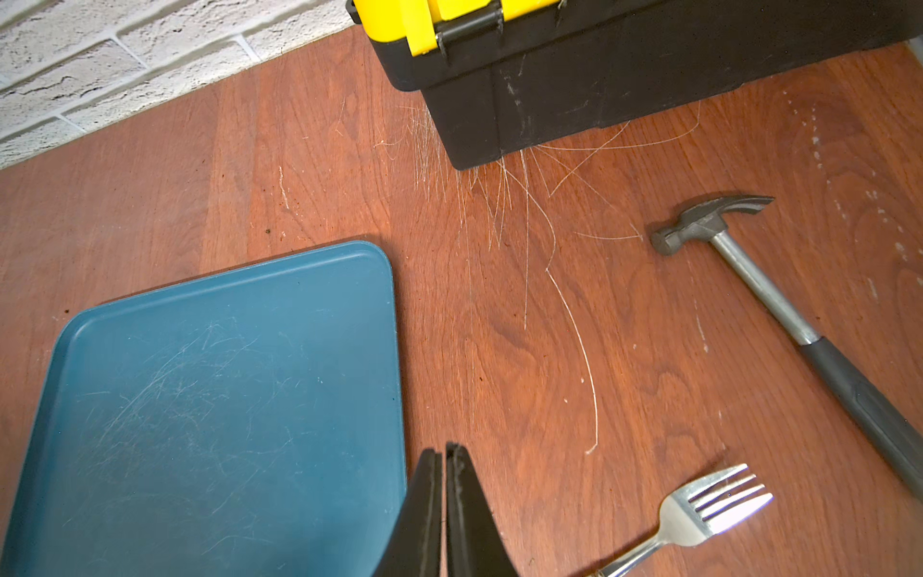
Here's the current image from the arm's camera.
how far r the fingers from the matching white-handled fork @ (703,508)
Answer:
about 17.1 centimeters
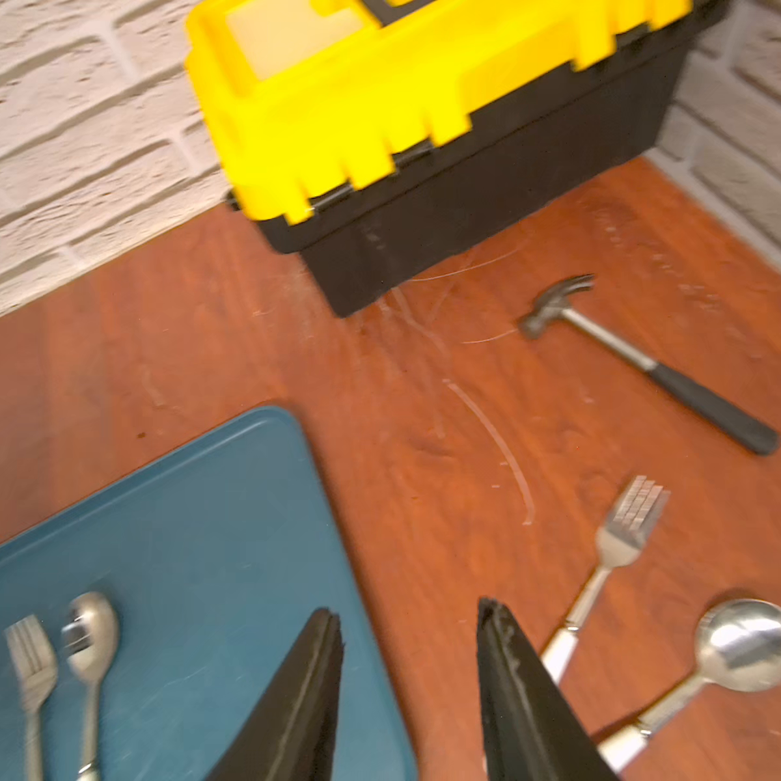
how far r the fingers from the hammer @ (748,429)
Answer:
about 27.9 centimeters
